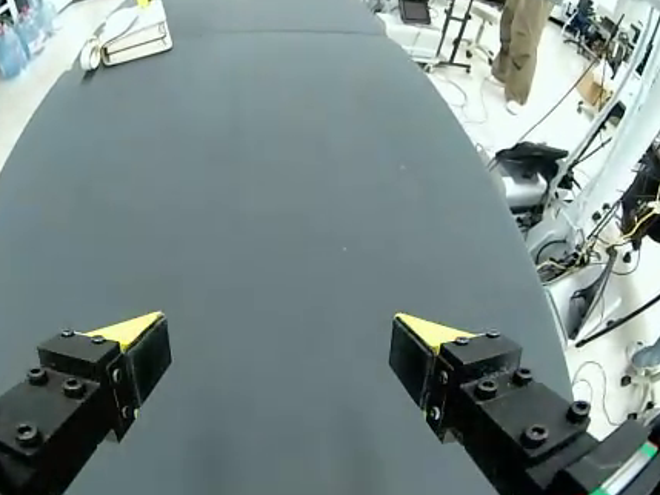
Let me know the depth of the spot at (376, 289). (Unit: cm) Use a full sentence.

In camera coordinates, the spot at (376, 289) has a depth of 30.0 cm.

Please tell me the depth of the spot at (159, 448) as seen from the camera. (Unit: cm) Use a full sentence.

From the viewpoint of this photo, the spot at (159, 448) is 19.7 cm away.

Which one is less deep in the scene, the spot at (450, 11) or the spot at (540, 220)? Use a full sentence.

Comparing the spot at (450, 11) and the spot at (540, 220), the smaller distance from the camera belongs to the spot at (540, 220).

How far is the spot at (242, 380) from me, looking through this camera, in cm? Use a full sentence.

The estimated depth of the spot at (242, 380) from the camera is 24.0 cm.

